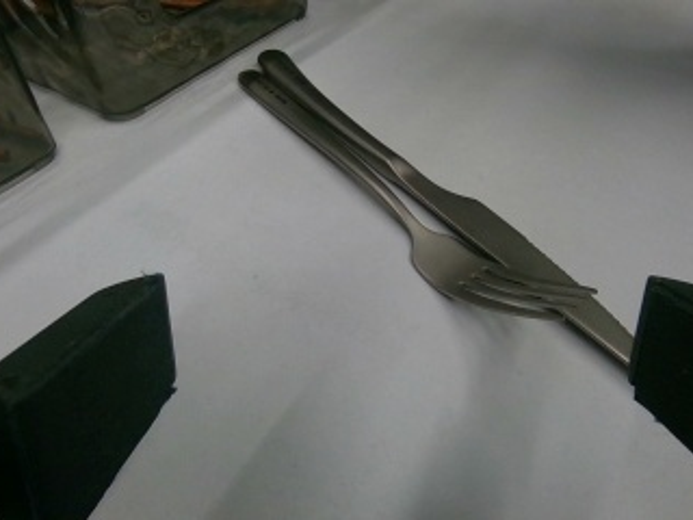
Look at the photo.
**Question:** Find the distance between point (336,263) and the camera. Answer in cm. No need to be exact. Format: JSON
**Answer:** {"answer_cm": 17}

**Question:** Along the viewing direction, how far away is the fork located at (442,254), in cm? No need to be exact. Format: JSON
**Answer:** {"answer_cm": 17}

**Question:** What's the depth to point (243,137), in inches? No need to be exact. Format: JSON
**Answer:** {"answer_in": 8}

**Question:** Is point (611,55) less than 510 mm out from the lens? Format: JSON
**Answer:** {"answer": true}

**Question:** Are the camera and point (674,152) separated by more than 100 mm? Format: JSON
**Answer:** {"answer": true}

